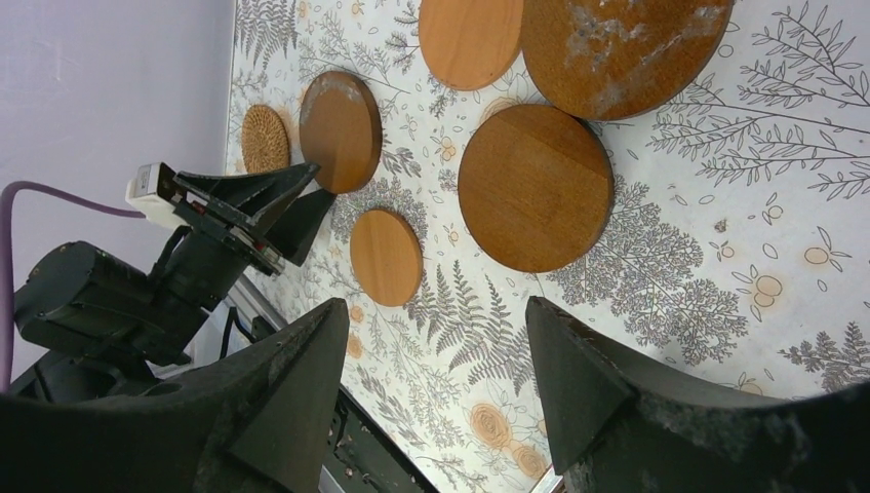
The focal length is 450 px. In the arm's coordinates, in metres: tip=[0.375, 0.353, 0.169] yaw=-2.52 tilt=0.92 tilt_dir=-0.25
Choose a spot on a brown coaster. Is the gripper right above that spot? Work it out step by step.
Brown coaster: pixel (536, 175)
Going straight down, the gripper lands at: (613, 235)
Offset right in the image ~ -0.047 m
Offset up in the image ~ 0.035 m
Image right, in the arm's axes = (cos(yaw), sin(yaw)) = (cos(-2.52), sin(-2.52)) = (-0.813, -0.582)
Image up, in the arm's axes = (-sin(yaw), cos(yaw)) = (0.582, -0.813)
Move = offset right * image right + offset up * image up = -0.047 * (-0.813, -0.582) + 0.035 * (0.582, -0.813) = (0.059, -0.001) m
Target = tip + move = (0.375, 0.353) + (0.059, -0.001) = (0.434, 0.352) m
Distance to move = sqrt(0.059**2 + (-0.001)**2) = 0.059 m
Lined up (within 0.02 m)? 0.059 >= 0.02, so no
